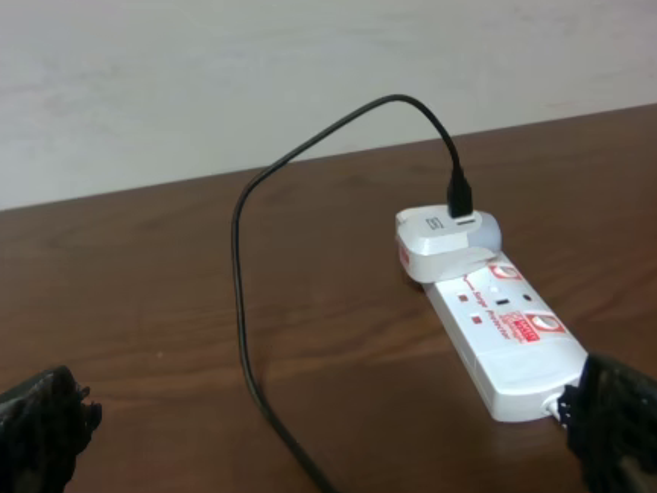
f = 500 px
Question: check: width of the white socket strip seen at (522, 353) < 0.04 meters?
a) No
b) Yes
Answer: a) No

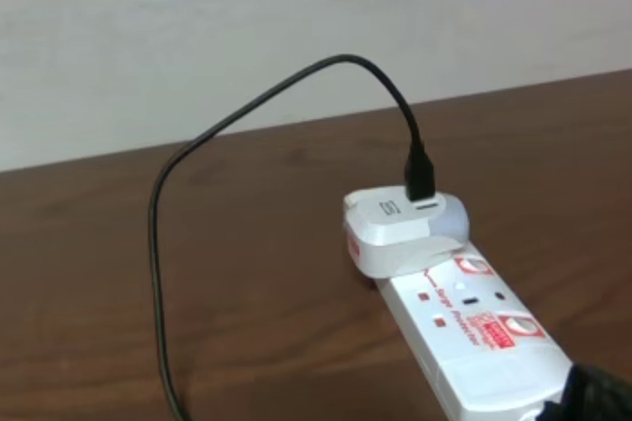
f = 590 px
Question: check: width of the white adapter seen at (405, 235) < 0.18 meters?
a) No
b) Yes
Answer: b) Yes

